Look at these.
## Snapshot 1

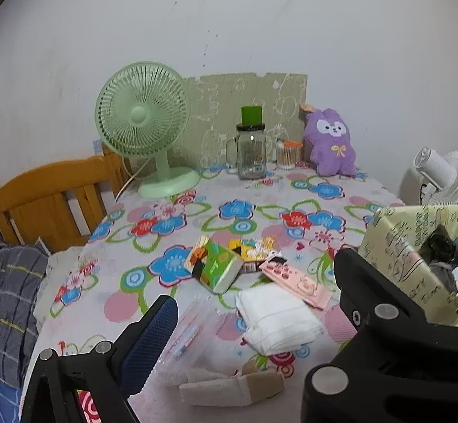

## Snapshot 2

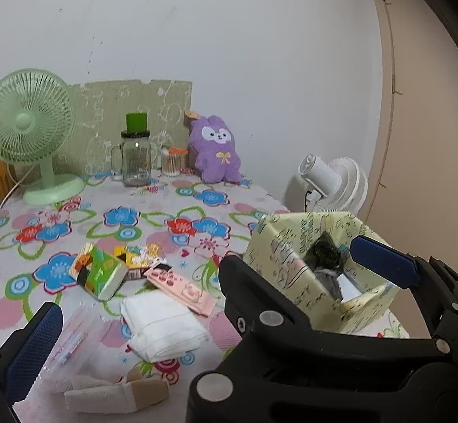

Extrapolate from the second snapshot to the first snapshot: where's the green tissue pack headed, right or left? right
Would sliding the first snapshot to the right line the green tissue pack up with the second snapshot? no
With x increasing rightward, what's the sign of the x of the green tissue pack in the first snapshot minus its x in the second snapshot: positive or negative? positive
